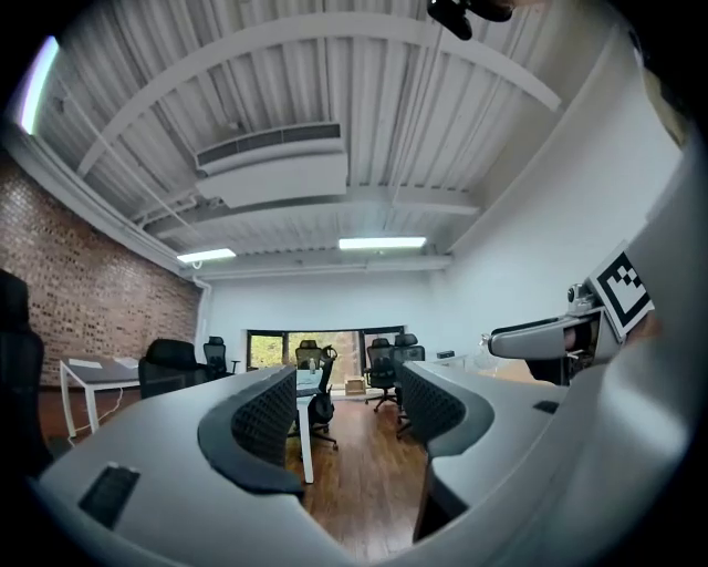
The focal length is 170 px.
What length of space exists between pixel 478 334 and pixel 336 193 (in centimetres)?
306.8

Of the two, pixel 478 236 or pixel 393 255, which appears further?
pixel 393 255

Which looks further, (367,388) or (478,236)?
(367,388)

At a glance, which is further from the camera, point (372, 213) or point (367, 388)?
point (367, 388)

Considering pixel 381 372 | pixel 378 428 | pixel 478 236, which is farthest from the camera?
pixel 381 372

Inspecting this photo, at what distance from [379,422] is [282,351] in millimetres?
2466

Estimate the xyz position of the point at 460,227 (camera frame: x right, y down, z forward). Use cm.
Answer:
(191.5, -93.6, 256.3)

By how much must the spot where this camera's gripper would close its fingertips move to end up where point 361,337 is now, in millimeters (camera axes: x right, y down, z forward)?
(204, 1200, 3489)

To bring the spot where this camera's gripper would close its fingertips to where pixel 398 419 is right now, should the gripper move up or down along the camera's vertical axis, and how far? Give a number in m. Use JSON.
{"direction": "down", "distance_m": 1.922}

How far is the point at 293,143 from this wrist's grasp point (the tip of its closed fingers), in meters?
1.650

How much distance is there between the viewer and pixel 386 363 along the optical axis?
2934mm

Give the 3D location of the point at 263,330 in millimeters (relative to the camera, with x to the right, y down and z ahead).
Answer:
(-1955, 1111, 3404)

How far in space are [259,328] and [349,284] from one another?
7.338 feet

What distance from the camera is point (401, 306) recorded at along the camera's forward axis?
3.578 m

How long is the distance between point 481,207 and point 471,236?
59.9cm

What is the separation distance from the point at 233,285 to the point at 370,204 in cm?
365.8

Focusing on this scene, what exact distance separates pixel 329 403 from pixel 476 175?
343.7 centimetres

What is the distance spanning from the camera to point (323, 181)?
1575 millimetres

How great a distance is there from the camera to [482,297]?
2303 mm

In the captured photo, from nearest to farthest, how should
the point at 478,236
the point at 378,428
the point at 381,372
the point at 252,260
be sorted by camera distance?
the point at 378,428 → the point at 478,236 → the point at 381,372 → the point at 252,260

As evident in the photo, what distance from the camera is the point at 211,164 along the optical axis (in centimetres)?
112.0

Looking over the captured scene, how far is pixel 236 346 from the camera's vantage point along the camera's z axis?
316.0 cm

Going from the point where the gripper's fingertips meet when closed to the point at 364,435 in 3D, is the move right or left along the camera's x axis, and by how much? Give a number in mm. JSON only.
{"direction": "right", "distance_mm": 153}

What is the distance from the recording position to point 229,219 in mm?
1937

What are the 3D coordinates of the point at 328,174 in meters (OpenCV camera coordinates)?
(-0.235, -1.063, 1.499)

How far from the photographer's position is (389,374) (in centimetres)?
285.9

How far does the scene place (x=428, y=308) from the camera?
11.642 ft
